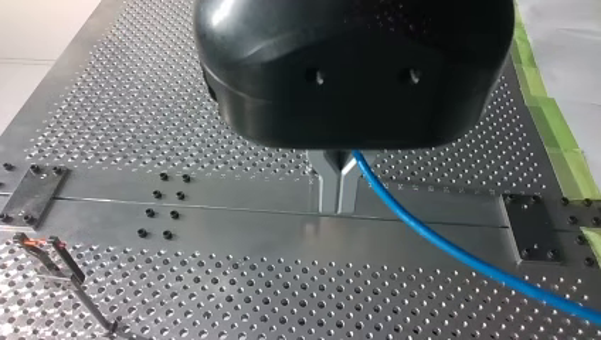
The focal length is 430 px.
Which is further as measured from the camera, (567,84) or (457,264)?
(567,84)

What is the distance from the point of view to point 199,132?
635 millimetres

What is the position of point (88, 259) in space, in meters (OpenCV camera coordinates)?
(-0.248, 0.088, 0.495)

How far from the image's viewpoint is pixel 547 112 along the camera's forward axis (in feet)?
2.221

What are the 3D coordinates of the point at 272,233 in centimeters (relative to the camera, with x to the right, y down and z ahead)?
(-4.0, 6.1, 52.4)

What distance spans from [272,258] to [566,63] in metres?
0.646

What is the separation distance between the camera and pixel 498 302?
1.547ft

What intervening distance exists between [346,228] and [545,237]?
0.239 meters

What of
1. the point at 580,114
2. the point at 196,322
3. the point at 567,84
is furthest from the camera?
the point at 567,84

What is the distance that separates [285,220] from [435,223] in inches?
7.39

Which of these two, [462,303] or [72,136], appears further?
[72,136]

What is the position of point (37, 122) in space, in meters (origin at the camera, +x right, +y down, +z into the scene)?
(-0.397, -0.090, 0.641)

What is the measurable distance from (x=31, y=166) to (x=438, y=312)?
544 millimetres

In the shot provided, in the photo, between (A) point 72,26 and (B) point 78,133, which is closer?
(B) point 78,133

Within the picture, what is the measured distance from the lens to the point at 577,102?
698mm

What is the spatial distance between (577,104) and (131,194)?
2.268 feet

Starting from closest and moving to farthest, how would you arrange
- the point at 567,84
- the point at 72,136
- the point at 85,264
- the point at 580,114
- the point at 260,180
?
the point at 85,264 → the point at 260,180 → the point at 72,136 → the point at 580,114 → the point at 567,84

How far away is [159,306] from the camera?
460 millimetres

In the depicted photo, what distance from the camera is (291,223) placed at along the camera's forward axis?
0.534 metres

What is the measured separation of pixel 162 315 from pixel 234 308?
0.075 metres

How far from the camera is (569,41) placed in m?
0.818

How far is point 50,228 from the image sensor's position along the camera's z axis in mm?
522

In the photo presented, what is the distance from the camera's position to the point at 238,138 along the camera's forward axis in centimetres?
63.3
